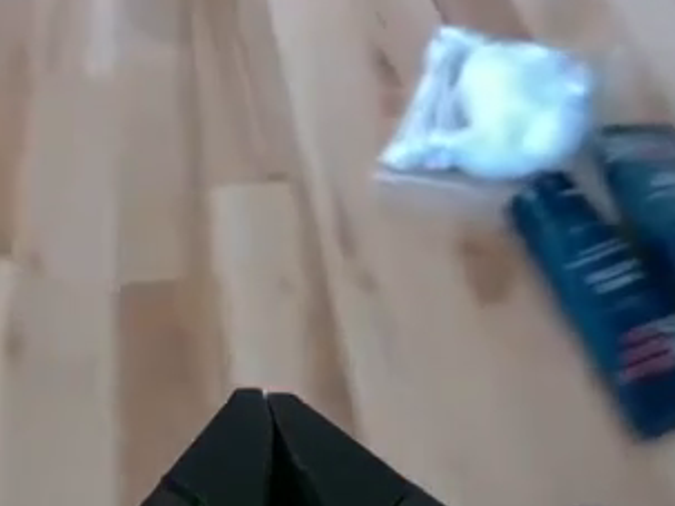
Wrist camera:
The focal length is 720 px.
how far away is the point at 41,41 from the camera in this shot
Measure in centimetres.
Around 37.8 centimetres.
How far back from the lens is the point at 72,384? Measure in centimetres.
The camera is 25.7 centimetres from the point at 72,384.
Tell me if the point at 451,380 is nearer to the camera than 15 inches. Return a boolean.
True
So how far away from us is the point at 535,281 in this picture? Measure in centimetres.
Close to 31.2 centimetres.
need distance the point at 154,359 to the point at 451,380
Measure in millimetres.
~111 millimetres
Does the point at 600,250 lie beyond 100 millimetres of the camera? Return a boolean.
True
